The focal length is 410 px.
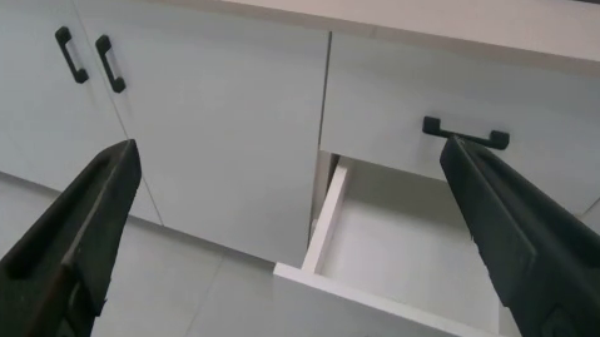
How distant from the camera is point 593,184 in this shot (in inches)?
22.03

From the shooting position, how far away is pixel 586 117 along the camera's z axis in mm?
486

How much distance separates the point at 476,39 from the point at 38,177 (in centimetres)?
106.5

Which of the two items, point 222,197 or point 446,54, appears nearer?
point 446,54

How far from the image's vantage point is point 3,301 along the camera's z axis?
0.225 ft

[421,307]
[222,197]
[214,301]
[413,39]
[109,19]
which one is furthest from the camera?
[214,301]

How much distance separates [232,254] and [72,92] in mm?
570

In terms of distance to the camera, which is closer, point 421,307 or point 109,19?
point 109,19

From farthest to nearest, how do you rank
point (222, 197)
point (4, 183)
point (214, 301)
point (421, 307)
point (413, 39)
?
point (4, 183), point (214, 301), point (222, 197), point (421, 307), point (413, 39)

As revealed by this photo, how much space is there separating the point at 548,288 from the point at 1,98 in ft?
3.268

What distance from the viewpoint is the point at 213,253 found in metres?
1.090

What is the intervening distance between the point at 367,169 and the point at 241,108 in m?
0.324

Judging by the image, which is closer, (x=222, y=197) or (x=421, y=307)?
(x=421, y=307)

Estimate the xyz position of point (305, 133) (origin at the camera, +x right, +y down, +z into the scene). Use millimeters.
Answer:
(4, -54, 634)

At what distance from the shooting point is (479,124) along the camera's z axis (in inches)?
21.08

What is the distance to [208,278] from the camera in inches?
41.30

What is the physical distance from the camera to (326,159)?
0.668 metres

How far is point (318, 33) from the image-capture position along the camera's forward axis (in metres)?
0.497

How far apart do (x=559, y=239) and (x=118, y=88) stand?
674mm

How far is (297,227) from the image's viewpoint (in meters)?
0.834

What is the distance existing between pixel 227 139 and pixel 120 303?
22.99 inches

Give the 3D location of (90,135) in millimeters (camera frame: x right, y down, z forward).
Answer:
(-426, -67, 808)

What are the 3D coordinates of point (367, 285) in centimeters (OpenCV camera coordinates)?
(10.7, 19.0, 69.5)
